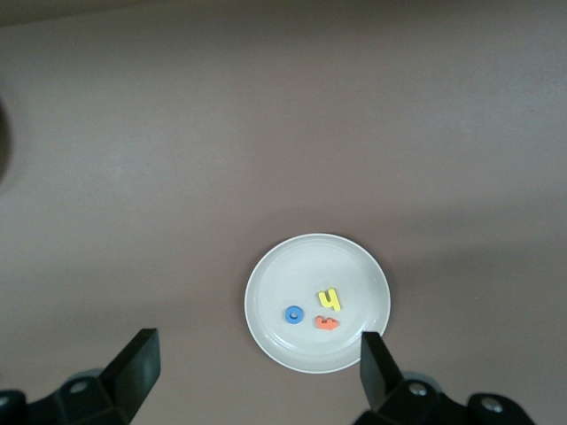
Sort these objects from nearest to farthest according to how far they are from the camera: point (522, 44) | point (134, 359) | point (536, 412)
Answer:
point (134, 359)
point (522, 44)
point (536, 412)

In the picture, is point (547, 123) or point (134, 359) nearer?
point (134, 359)

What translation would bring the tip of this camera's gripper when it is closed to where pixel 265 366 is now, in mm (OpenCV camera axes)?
(-19, 165, 340)

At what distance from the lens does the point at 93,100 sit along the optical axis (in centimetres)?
46.9

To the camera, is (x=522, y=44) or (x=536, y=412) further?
(x=536, y=412)

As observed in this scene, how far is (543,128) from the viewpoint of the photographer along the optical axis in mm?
456

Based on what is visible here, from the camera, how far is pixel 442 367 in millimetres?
495

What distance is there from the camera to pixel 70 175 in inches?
18.95

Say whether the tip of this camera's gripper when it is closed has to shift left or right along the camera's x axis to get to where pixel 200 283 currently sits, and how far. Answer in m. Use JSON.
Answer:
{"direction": "left", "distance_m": 0.112}

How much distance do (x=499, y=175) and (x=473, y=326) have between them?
0.216 m

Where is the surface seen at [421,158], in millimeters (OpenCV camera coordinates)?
(184, -75, 465)

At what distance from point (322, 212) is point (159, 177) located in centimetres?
23.3

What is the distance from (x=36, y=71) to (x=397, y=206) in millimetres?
530

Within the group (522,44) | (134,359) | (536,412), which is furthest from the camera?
(536,412)

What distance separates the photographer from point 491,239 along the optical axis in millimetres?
474

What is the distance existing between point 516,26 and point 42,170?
673 mm

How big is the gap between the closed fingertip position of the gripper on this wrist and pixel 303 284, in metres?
0.326

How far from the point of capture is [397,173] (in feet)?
1.536

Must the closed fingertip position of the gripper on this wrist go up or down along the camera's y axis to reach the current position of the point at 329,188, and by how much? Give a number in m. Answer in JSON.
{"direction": "up", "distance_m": 0.095}

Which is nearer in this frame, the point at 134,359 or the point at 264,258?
the point at 134,359

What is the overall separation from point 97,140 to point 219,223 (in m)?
0.205

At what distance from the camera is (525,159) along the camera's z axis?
1.512ft

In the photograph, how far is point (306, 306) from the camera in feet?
1.602

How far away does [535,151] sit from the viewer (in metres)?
0.459

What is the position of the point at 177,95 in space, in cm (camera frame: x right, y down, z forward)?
(-14.7, -16.2, 46.5)

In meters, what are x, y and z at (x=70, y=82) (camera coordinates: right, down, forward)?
(-0.296, -0.181, 0.467)

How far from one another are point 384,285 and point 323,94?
271 millimetres
